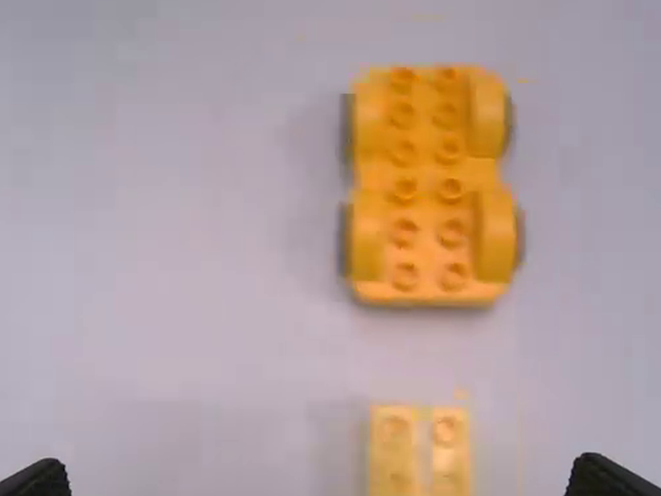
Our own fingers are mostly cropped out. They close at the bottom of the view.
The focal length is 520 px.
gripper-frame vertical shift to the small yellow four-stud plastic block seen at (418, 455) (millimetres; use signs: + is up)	-42
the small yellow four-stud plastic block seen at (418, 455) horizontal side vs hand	right
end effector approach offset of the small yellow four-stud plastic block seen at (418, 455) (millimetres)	52
